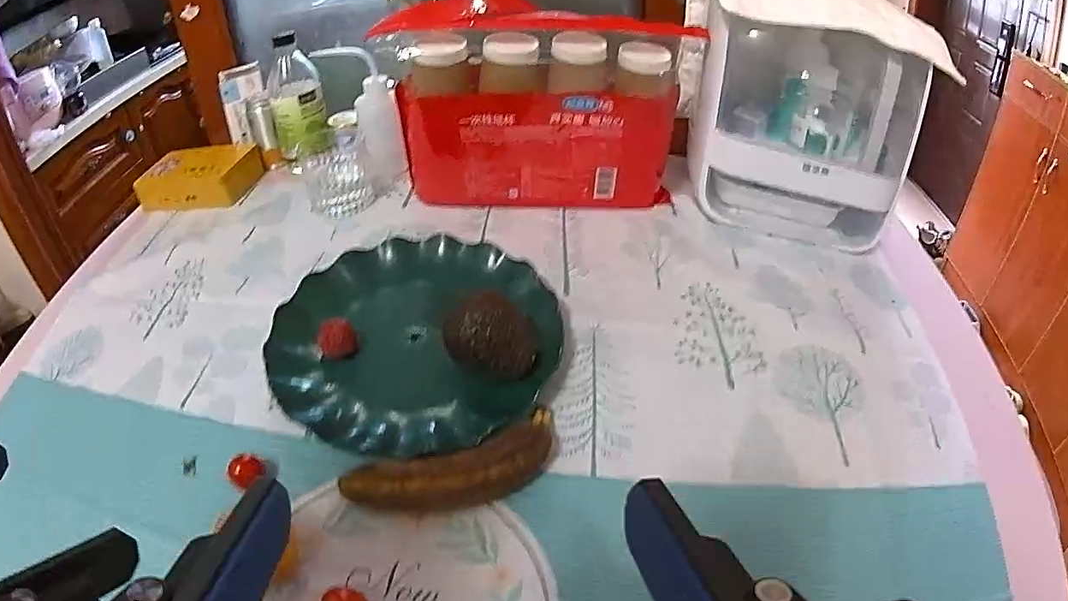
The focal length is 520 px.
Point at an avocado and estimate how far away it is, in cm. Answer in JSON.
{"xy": [490, 335], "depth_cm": 36.6}
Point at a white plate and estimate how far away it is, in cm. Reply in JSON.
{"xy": [507, 577], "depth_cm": 29.3}
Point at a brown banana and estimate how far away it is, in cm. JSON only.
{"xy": [447, 474], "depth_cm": 31.0}
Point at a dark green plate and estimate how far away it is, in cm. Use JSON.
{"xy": [370, 406], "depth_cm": 38.6}
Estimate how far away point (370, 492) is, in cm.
31.3
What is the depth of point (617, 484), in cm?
33.2
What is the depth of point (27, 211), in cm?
97.8
